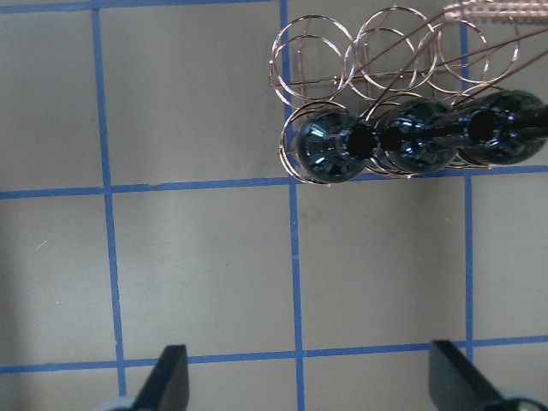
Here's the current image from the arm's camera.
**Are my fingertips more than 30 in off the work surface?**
no

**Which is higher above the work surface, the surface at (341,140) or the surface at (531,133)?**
surface at (341,140)

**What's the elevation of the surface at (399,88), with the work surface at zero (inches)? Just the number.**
0.0

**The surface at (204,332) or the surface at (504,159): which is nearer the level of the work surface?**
surface at (204,332)

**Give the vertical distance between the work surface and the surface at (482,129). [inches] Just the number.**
10.1

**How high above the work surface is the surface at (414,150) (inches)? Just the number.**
6.8

